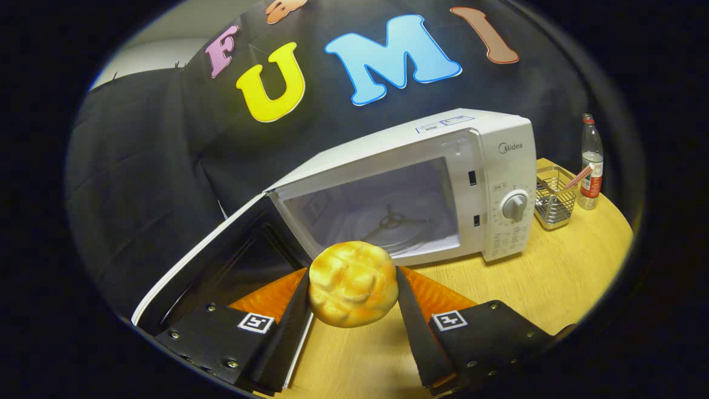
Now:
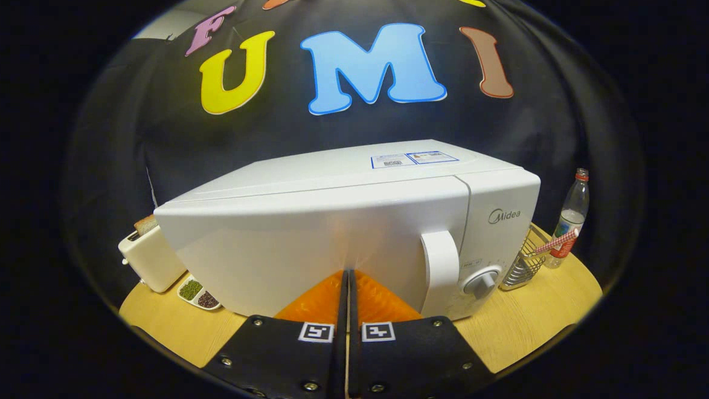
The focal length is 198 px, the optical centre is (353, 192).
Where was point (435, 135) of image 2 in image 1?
[463, 104]
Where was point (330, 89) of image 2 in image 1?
[365, 83]
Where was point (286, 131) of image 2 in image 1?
[339, 124]
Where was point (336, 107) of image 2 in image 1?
[375, 96]
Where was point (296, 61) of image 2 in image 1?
[326, 64]
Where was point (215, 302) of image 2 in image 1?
hidden
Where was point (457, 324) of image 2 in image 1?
[511, 258]
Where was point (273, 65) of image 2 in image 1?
[307, 71]
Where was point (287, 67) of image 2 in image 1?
[321, 71]
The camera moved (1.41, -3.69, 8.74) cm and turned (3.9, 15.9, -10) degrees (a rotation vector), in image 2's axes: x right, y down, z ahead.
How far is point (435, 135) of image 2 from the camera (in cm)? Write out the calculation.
Same point in image 1: (463, 104)
Lens distortion: too large to triangulate
Estimated depth ≈ 44.5 cm
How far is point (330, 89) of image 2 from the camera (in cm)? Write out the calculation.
Same point in image 1: (365, 83)
Lens distortion: too large to triangulate
Estimated depth ≈ 43.3 cm
